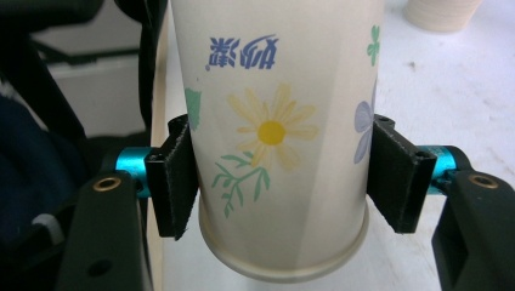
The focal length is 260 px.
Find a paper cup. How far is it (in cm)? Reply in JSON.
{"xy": [279, 56], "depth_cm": 6.6}
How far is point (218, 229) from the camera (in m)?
0.09
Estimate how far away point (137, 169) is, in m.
0.08
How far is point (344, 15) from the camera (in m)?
0.06
